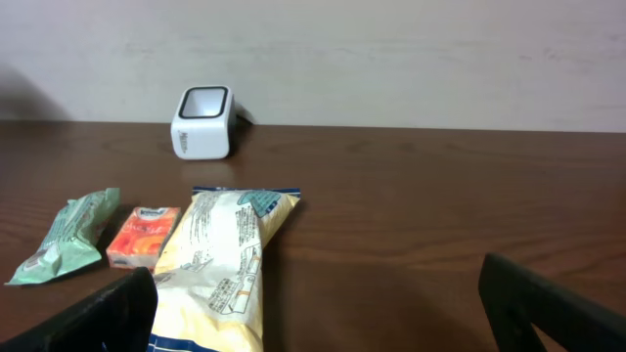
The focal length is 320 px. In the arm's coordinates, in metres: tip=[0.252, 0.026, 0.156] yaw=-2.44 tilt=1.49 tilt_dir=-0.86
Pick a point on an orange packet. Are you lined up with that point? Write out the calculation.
Orange packet: at (147, 229)
Where the gripper would land if lowered straight down: below the image
Error right in the image: about -0.170 m
Error up in the image: about 0.185 m
Image right, in the arm's axes = (cos(yaw), sin(yaw)) = (cos(-2.44), sin(-2.44)) = (-0.764, -0.645)
Image up, in the arm's axes = (-sin(yaw), cos(yaw)) = (0.645, -0.764)
Move = error right * image right + error up * image up = -0.170 * (-0.764, -0.645) + 0.185 * (0.645, -0.764) = (0.249, -0.032) m
Goal = tip + move = (0.252, 0.026) + (0.249, -0.032) = (0.501, -0.006) m
Length of the move = sqrt(0.249^2 + (-0.032)^2) = 0.251 m
Lined up (within 0.02 m)? 0.251 >= 0.02, so no
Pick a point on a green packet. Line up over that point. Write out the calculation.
Green packet: at (68, 252)
Where the gripper would land if lowered straight down: below the image
Error right in the image: about -0.231 m
Error up in the image: about 0.154 m
Image right, in the arm's axes = (cos(yaw), sin(yaw)) = (cos(-2.44), sin(-2.44)) = (-0.764, -0.645)
Image up, in the arm's axes = (-sin(yaw), cos(yaw)) = (0.645, -0.764)
Move = error right * image right + error up * image up = -0.231 * (-0.764, -0.645) + 0.154 * (0.645, -0.764) = (0.276, 0.031) m
Goal = tip + move = (0.252, 0.026) + (0.276, 0.031) = (0.528, 0.057) m
Length of the move = sqrt(0.276^2 + 0.031^2) = 0.278 m
Lined up to begin with (within 0.02 m)? 0.278 >= 0.02, so no
